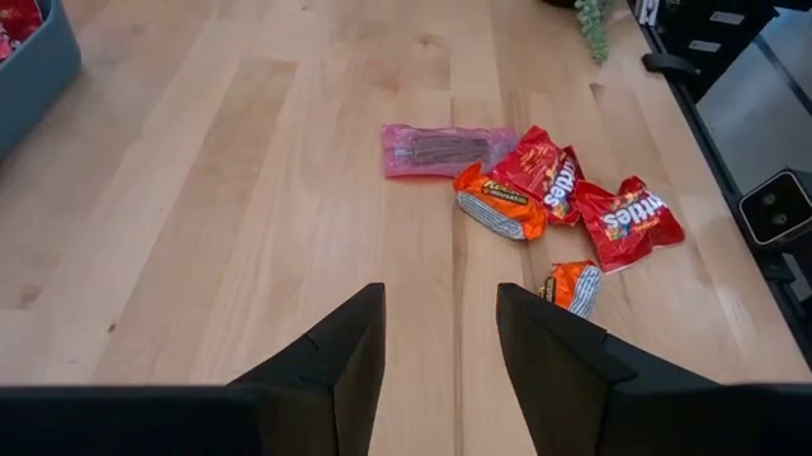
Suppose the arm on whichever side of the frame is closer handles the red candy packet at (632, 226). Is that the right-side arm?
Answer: yes
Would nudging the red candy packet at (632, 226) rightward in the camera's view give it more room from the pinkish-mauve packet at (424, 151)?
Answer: yes
